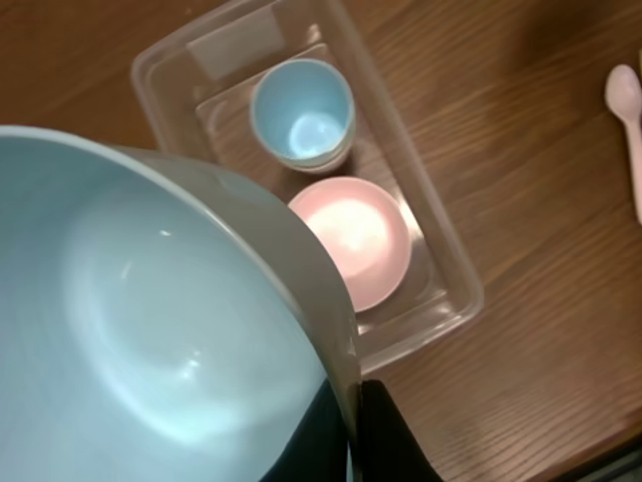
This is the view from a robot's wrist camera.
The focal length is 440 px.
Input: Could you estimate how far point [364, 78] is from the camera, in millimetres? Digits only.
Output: 443
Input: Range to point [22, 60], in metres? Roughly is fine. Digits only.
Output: 0.50
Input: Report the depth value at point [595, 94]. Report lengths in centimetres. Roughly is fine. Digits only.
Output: 41
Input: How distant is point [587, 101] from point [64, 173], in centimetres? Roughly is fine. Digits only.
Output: 46
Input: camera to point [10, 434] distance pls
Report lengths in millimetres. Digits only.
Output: 132
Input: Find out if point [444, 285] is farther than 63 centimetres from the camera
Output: nope
